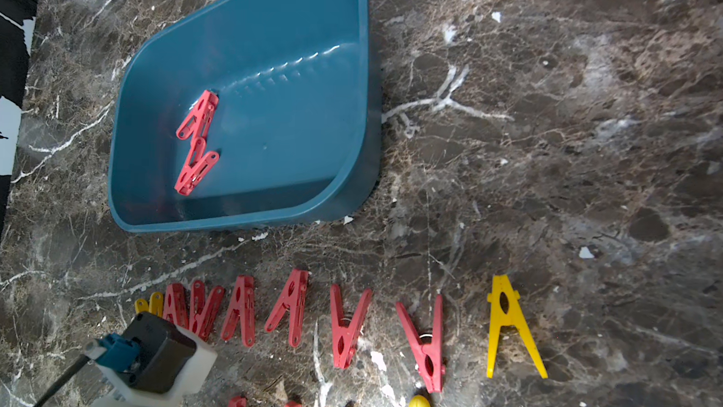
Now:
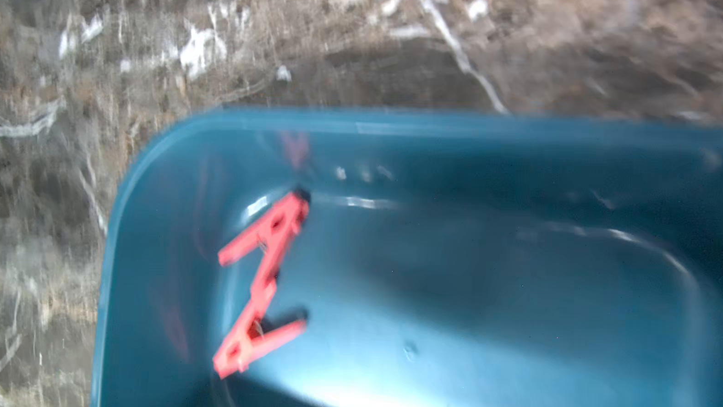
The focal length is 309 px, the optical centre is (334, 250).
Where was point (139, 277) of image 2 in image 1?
[131, 125]
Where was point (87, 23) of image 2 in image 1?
[124, 60]
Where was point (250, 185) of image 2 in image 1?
[190, 97]
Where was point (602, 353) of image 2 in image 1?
[340, 107]
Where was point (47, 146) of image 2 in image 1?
[104, 126]
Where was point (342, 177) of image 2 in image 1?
[224, 72]
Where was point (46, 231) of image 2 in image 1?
[102, 170]
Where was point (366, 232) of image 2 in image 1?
[242, 99]
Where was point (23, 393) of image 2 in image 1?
[86, 268]
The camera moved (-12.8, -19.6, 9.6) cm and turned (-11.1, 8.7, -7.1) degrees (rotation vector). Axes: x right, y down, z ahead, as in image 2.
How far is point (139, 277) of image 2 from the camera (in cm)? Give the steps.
Match in image 1: (131, 125)
Lens distortion: small, but non-square pixels can throw off triangulation
Estimated depth ~ 13.3 cm
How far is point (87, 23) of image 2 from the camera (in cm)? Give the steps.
Match in image 1: (124, 60)
Lens distortion: small, but non-square pixels can throw off triangulation
Estimated depth ~ 21.6 cm
